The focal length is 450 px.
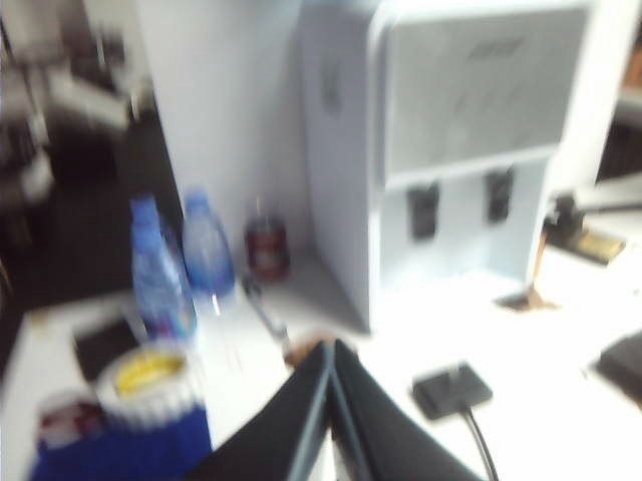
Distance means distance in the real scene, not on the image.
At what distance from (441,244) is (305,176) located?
24.0 cm

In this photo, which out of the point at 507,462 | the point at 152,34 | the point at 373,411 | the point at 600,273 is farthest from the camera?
the point at 600,273

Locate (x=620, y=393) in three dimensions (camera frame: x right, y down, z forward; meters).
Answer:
(0.315, 0.164, 0.494)

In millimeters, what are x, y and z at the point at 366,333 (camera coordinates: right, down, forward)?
(49, 121, 600)

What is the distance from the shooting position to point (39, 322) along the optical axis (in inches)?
25.94

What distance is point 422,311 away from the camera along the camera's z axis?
2.002 ft

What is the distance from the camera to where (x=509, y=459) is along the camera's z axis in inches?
17.18

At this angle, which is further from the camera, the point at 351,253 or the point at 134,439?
the point at 351,253

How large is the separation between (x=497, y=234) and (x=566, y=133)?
6.87 inches

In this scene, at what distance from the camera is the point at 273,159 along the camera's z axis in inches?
27.06

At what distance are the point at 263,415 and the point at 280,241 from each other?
2.014ft

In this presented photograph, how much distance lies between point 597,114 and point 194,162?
2.504ft

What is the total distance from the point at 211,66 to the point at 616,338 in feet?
2.024

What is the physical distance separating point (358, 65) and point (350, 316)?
1.078ft

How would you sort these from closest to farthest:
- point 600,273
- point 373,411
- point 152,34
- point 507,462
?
point 373,411, point 507,462, point 152,34, point 600,273

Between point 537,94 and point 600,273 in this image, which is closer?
point 537,94

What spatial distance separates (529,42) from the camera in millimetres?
444

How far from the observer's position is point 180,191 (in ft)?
2.198

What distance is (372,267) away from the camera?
561 mm

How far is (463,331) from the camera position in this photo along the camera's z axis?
590mm

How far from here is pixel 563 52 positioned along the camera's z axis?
0.461 m

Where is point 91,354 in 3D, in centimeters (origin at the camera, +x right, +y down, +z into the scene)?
(-31.0, 14.7, 59.6)

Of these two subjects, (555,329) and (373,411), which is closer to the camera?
(373,411)
